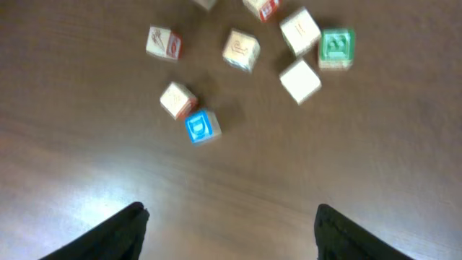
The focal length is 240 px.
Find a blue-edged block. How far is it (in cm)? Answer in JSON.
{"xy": [201, 123], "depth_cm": 27.5}
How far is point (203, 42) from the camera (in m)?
0.30
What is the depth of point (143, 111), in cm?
33.5
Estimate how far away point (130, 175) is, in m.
0.34
